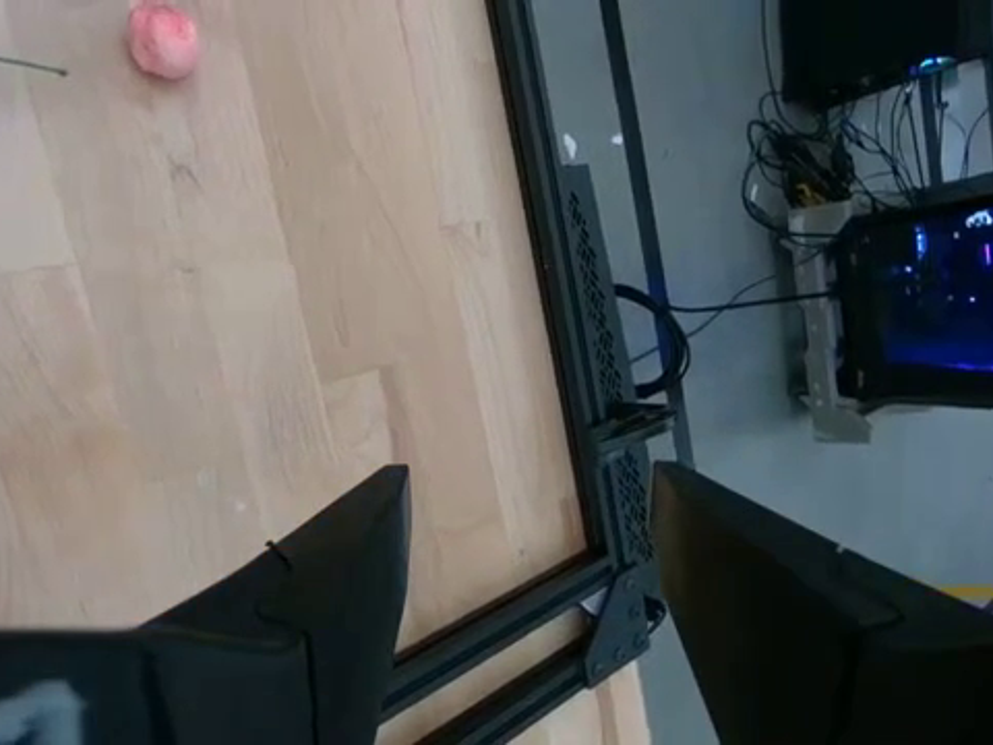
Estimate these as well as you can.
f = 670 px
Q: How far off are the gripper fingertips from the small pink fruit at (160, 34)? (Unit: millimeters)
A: 273 mm
